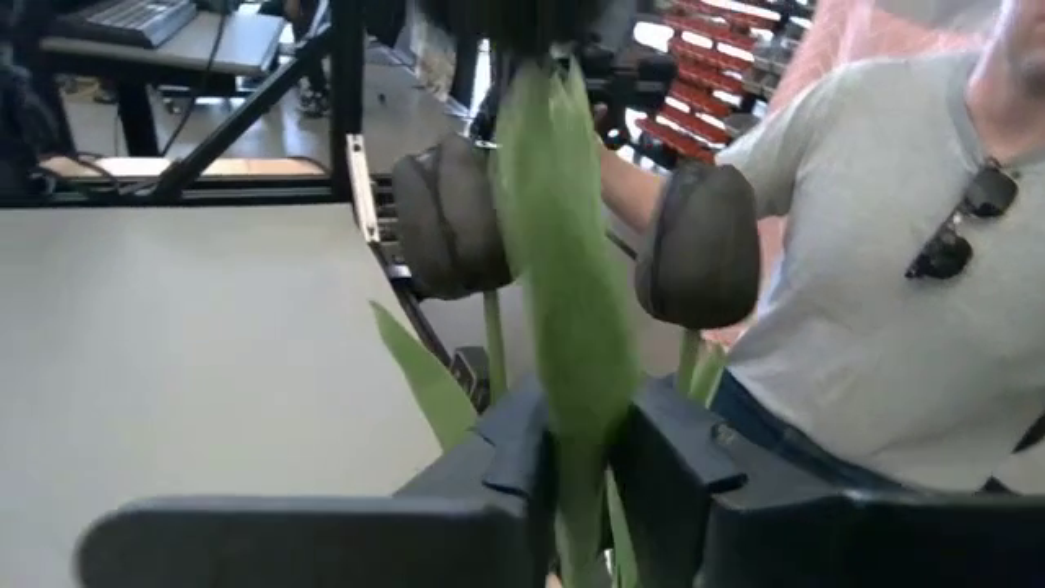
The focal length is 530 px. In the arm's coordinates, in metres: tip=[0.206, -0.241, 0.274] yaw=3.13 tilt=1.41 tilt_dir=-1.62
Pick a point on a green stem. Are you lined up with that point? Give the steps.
Green stem: at (564, 311)
Going straight down, the gripper lands: below the image
Error right in the image ≈ -0.011 m
Error up in the image ≈ -0.019 m (measured parallel to the ground, though from here the point appears above the landing spot)
Image right, in the arm's axes = (cos(yaw), sin(yaw)) = (cos(3.13), sin(3.13)) = (-1.000, 0.012)
Image up, in the arm's axes = (-sin(yaw), cos(yaw)) = (-0.012, -1.000)
Move = error right * image right + error up * image up = -0.011 * (-1.000, 0.012) + (-0.019) * (-0.012, -1.000) = (0.011, 0.019) m
Goal = tip + move = (0.206, -0.241) + (0.011, 0.019) = (0.217, -0.222) m
Length of the move = sqrt(0.011^2 + 0.019^2) = 0.022 m
Lined up (within 0.02 m)? 0.022 >= 0.02, so no
